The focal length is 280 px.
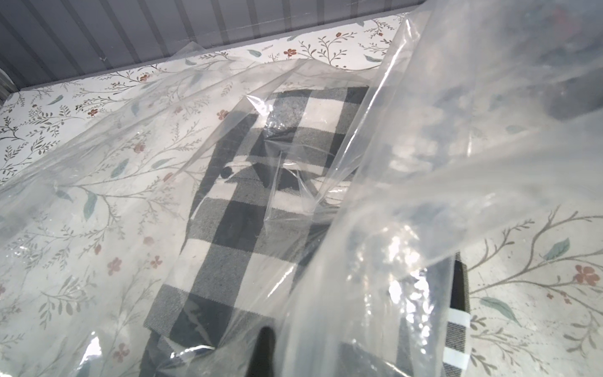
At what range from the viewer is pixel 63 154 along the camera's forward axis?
1.166 feet

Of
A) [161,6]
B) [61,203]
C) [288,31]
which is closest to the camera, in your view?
[61,203]

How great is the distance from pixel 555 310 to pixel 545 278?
0.022m

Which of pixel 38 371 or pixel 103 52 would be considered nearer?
pixel 38 371

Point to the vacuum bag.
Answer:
[436, 147]

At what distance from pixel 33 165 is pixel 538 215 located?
579mm

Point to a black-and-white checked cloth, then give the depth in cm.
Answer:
(240,234), 23.2 cm

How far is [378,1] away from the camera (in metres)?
0.463

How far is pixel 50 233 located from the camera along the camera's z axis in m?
0.293

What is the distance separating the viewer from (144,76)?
16.85 inches

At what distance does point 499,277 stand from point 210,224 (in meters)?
0.243

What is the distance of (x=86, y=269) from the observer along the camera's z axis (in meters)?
0.269

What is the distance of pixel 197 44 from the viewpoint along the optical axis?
0.458m

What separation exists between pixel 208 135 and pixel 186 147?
3.1cm

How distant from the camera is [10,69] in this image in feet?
1.451

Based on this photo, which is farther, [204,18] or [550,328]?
[204,18]

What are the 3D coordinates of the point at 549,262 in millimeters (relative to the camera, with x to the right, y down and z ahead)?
(197, 55, 251)

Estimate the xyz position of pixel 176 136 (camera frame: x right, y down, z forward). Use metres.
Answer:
(-0.165, -0.064, 0.354)

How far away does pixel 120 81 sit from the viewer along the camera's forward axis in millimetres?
427
